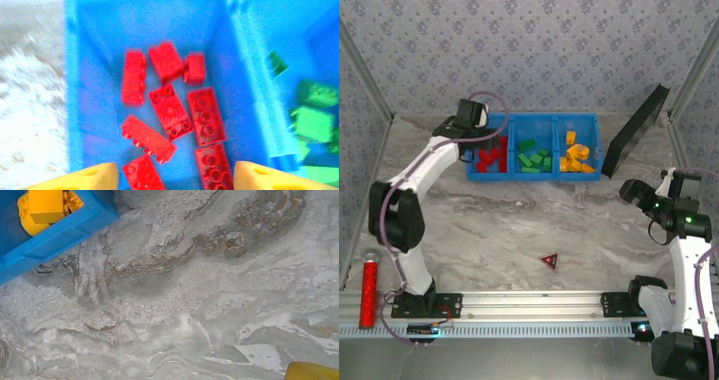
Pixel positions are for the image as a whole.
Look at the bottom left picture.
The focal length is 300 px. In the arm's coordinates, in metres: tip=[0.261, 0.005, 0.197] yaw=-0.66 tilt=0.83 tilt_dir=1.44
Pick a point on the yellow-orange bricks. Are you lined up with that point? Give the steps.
Yellow-orange bricks: pixel (43, 197)
Spot straight below the gripper: (245, 354)
Gap right in the image ~ -0.195 m
Gap up in the image ~ 0.176 m
Image right, in the arm's axes = (cos(yaw), sin(yaw)) = (cos(-0.66), sin(-0.66)) = (0.790, -0.613)
Image up, in the arm's axes = (-sin(yaw), cos(yaw)) = (0.613, 0.790)
Move = gap right * image right + gap up * image up = -0.195 * (0.790, -0.613) + 0.176 * (0.613, 0.790) = (-0.046, 0.259) m
Target = tip + move = (0.261, 0.005) + (-0.046, 0.259) = (0.215, 0.264) m
Distance to move = sqrt((-0.046)**2 + 0.259**2) = 0.263 m
Lined up (within 0.02 m)? 0.263 >= 0.02, so no
